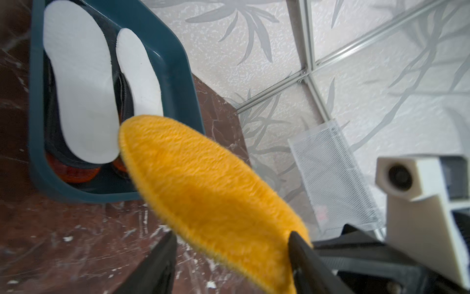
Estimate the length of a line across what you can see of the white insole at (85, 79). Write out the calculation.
Physical size: about 7.4 cm
Edges: (56, 86), (111, 74)
Size in pixels = sqrt((111 - 56)^2 + (86 - 74)^2) = 56 px
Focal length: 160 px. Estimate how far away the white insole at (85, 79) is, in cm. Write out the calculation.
Depth = focal length * physical size / size in pixels = 160 * 7.4 / 56 = 21.1 cm
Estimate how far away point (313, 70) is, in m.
0.727
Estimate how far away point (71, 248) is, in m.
0.181
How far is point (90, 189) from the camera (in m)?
0.208
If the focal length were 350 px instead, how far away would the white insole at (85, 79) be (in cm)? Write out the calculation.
Depth = focal length * physical size / size in pixels = 350 * 7.4 / 56 = 46.2 cm
